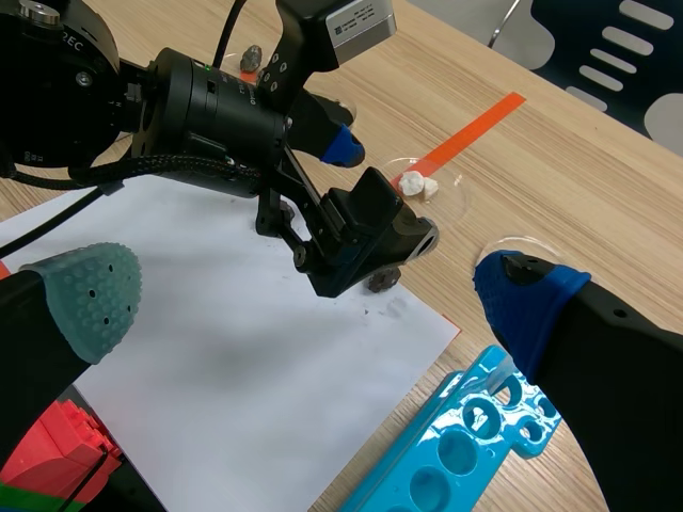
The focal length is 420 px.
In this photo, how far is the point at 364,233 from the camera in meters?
0.185

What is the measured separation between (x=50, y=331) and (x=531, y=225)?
0.392 meters

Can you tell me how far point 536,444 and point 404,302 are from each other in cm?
13.2

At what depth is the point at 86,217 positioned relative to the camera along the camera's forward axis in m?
0.327

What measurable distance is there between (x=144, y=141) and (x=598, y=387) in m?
0.192

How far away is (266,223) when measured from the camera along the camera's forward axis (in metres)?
0.217

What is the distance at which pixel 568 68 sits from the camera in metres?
1.070

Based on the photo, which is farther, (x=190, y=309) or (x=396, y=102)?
(x=396, y=102)

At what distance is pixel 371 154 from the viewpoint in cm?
41.5

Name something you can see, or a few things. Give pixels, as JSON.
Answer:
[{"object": "blue rack", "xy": [470, 388]}]

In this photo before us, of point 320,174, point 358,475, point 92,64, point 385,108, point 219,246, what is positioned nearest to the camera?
point 92,64

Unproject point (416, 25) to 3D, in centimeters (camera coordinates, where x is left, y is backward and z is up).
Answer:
(-9.5, -57.3, 31.7)

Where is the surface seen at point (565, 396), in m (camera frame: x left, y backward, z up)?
(-0.046, -0.088, -0.030)

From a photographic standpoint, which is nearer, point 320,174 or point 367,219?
point 367,219

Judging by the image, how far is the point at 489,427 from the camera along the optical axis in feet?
0.730

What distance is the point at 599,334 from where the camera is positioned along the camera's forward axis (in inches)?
3.06

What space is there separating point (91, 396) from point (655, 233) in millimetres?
506

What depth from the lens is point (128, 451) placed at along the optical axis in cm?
24.2
